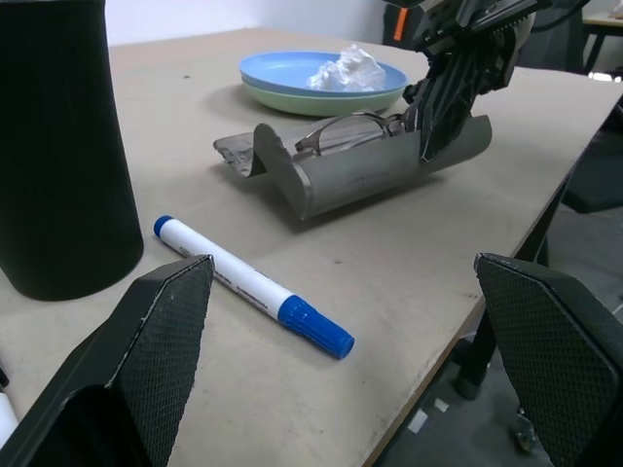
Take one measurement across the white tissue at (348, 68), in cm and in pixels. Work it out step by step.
Real size ≈ 6.5 cm
Opposite edges: (319, 68), (382, 68)
Apparent size = 382 − 319 = 63 px
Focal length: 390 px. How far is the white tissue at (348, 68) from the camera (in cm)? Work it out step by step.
Distance from the camera = focal length × real size / apparent size = 390 × 6.5 / 63 = 40.2 cm
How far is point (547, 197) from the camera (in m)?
0.261
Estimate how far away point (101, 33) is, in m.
0.135
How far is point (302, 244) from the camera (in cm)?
20.4
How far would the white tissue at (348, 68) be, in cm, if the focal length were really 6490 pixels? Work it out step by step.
Distance from the camera = focal length × real size / apparent size = 6490 × 6.5 / 63 = 669.6 cm
